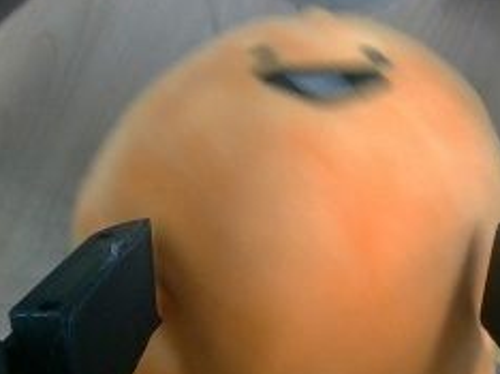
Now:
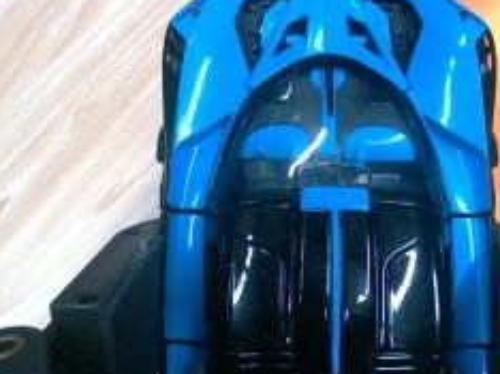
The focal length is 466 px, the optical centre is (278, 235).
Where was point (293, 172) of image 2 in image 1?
out of view
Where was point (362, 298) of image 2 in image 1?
out of view
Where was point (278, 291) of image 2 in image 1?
moved
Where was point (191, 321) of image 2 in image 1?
moved
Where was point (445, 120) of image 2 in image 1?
out of view
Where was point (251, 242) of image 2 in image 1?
moved
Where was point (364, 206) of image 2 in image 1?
out of view
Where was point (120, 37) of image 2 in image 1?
out of view
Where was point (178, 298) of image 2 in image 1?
moved
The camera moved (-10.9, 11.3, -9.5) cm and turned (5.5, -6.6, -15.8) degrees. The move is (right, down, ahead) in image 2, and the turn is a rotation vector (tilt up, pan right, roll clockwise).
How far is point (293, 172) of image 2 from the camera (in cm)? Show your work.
Match in image 1: out of view, so can't triangulate
Estimated depth ≈ 7.7 cm
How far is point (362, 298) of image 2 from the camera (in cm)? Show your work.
Match in image 1: out of view, so can't triangulate
Estimated depth ≈ 7.4 cm
